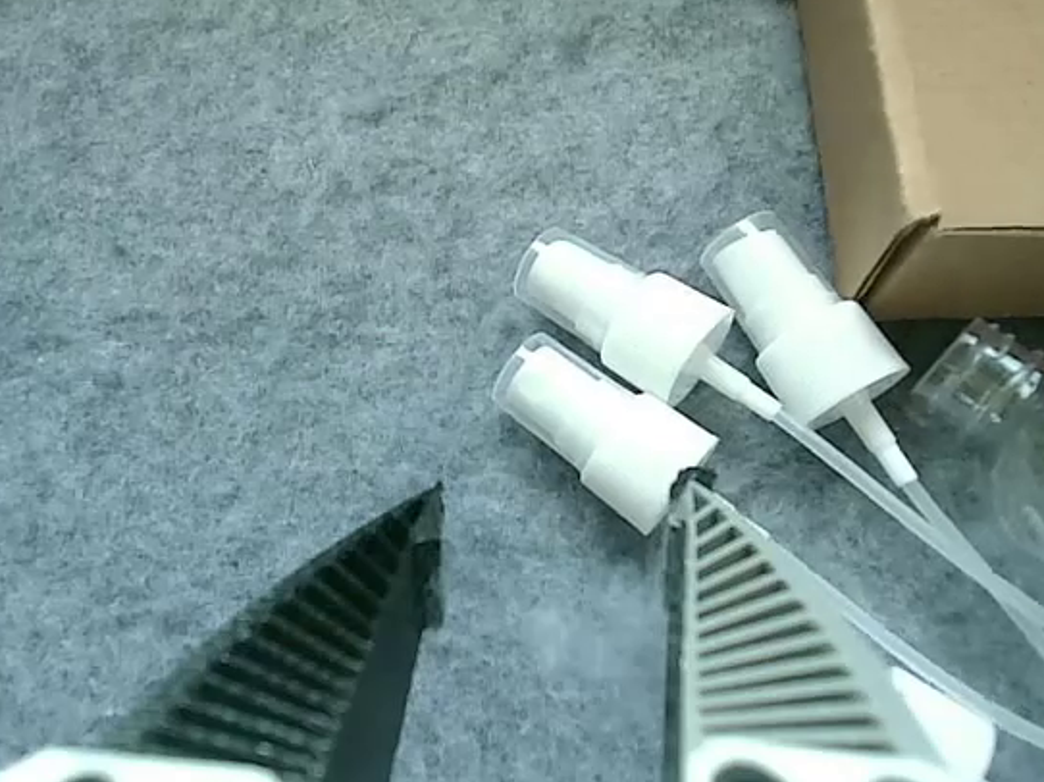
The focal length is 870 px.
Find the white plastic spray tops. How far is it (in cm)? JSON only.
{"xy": [623, 322], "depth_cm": 16.6}
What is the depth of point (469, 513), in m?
0.18
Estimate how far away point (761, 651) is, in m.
0.09
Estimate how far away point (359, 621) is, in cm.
10.6
